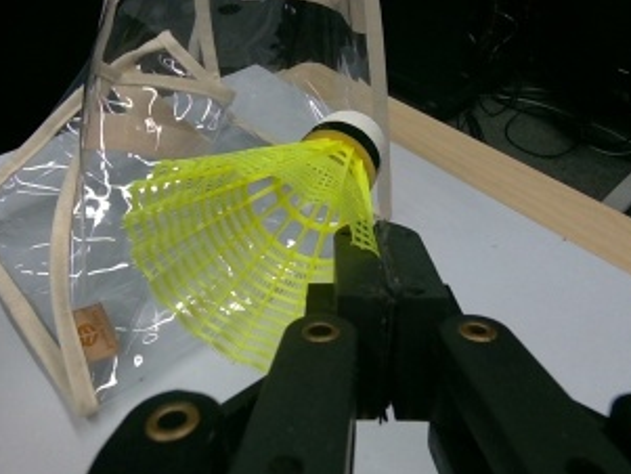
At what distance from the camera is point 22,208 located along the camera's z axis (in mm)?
367

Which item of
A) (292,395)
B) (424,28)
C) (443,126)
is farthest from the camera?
(424,28)

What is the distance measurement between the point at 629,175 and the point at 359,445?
154.0 centimetres

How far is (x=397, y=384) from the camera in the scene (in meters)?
0.080

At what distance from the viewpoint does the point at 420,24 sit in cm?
155.3

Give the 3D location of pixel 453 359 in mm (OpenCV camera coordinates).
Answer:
(20, 18, 66)

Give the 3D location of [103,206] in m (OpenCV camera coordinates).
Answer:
(-0.136, -0.020, 0.299)

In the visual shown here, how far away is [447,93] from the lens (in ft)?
5.387

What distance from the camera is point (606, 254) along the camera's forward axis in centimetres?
36.9

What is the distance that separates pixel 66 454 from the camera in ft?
0.797

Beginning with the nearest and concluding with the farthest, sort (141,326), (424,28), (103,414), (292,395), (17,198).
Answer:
(292,395)
(103,414)
(141,326)
(17,198)
(424,28)

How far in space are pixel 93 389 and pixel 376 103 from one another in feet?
0.783

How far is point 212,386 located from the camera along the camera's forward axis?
0.269 metres

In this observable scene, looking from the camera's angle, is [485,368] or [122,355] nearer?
[485,368]

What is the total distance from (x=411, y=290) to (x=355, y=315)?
0.036ft

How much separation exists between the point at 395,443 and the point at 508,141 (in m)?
1.538

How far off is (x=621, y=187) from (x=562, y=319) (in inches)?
51.99

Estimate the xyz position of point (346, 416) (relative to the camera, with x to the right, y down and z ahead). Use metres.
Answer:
(0.004, 0.022, 0.055)

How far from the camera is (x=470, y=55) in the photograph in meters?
1.607

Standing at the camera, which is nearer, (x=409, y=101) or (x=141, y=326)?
(x=141, y=326)

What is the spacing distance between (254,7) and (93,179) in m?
0.207

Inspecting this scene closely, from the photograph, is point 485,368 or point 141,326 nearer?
point 485,368

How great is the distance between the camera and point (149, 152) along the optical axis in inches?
11.83
